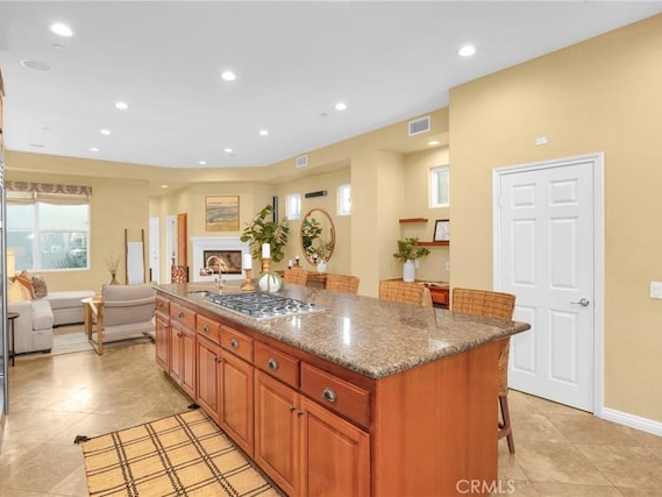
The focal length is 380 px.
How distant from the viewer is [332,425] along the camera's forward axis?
163 centimetres

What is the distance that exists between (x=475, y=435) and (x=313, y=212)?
6.20m

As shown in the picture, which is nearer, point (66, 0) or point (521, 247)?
point (66, 0)

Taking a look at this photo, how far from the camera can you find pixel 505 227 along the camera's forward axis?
3.77 m

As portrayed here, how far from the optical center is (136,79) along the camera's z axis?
150 inches

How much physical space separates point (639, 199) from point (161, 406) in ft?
13.9

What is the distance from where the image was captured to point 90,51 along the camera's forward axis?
323cm

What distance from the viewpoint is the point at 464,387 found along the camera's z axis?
1.81 meters

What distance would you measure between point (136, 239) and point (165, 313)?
5330 millimetres

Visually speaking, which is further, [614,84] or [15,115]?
[15,115]

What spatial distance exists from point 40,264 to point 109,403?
5578 millimetres

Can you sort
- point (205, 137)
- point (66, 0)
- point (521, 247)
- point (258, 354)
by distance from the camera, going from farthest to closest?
point (205, 137), point (521, 247), point (66, 0), point (258, 354)

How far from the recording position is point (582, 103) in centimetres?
328

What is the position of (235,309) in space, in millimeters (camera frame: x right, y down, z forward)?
(-630, 398, 2506)

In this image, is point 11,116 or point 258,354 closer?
point 258,354

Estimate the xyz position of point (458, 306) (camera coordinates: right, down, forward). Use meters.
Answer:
(0.90, 0.41, 2.73)

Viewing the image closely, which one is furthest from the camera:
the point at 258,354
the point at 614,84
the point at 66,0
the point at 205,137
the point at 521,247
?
the point at 205,137

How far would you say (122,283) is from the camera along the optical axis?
317 inches

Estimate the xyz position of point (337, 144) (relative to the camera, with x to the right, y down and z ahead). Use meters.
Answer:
(0.11, -1.73, 6.42)

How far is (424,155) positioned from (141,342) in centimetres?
490

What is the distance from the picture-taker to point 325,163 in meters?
6.69

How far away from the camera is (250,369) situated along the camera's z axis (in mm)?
2233

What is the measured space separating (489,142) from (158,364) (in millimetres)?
4080
